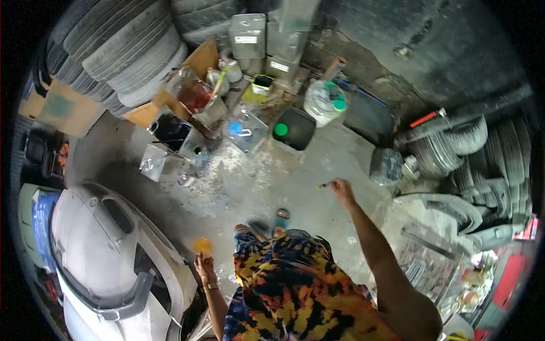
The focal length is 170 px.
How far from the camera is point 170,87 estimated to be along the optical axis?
915mm

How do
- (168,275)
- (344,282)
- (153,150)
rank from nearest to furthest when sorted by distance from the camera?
(344,282) → (168,275) → (153,150)

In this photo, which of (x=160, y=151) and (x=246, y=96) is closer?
(x=160, y=151)

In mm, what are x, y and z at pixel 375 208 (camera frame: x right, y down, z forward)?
(923, 322, 1456)

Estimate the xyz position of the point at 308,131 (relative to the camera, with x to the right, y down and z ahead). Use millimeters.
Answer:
(249, -352, 1406)

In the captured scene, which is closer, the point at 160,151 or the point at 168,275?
the point at 168,275

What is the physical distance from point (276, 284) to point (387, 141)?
1723 millimetres

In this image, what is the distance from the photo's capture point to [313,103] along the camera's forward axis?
1139 mm

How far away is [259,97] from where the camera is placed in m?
1.42

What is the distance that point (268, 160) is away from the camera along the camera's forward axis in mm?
1421

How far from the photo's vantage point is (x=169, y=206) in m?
1.37

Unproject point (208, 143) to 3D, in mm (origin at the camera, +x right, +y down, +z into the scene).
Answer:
(-587, -255, 1375)

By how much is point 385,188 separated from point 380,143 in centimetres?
44.4

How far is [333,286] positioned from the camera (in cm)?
27.6

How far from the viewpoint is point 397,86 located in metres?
1.33

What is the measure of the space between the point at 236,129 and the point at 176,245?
1.24 metres

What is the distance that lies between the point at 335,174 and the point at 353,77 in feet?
3.67

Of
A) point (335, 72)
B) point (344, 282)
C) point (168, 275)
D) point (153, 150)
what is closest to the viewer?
point (344, 282)

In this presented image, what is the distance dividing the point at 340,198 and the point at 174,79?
1208 mm

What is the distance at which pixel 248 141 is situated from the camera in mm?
1165

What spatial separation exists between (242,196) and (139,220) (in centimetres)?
87.8

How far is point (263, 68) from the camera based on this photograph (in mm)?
1300

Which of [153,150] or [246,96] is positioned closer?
[153,150]
